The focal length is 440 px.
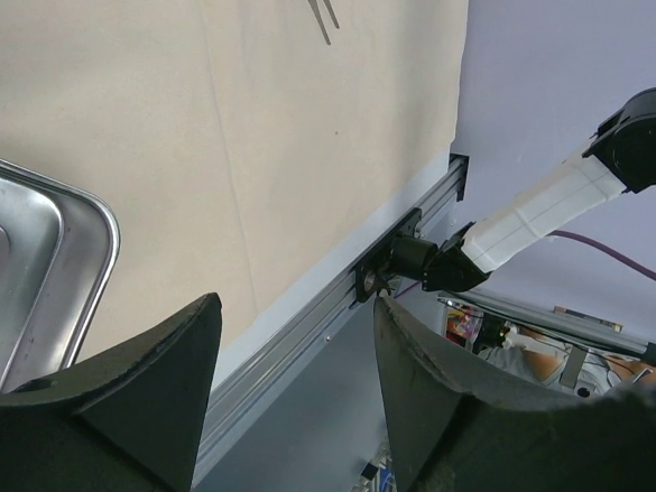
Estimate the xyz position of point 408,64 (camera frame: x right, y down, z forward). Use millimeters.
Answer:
(103, -232, 568)

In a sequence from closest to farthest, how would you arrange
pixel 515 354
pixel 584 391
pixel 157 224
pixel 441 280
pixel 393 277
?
pixel 157 224 < pixel 441 280 < pixel 393 277 < pixel 584 391 < pixel 515 354

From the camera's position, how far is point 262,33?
34.2 cm

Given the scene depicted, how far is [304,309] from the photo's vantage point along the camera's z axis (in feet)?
1.667

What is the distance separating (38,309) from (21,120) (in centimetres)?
10.5

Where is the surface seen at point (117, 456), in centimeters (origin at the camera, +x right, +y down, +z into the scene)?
(-3.4, 3.4, 6.9)

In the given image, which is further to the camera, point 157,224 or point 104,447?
point 157,224

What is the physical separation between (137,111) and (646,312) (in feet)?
2.997

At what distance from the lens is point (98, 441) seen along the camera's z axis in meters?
0.063

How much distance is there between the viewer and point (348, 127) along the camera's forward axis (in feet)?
1.584

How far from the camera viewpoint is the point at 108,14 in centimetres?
24.0

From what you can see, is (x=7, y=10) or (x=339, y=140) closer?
(x=7, y=10)

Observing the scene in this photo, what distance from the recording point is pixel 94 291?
23.0 centimetres

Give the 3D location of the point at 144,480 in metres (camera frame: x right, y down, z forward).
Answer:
(-0.035, 0.044, 0.080)

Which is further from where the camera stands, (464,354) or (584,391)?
(584,391)

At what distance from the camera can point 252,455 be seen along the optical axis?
1.627 feet

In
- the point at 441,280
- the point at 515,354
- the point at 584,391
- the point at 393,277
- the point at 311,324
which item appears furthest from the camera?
the point at 515,354

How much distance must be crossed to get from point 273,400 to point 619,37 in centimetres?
71.1

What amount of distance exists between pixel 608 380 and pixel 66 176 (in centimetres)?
104.0

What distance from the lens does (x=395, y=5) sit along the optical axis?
500mm

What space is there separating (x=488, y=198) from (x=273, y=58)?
2.131 ft

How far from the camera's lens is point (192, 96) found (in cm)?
30.2

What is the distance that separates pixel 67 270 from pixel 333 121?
0.976 feet
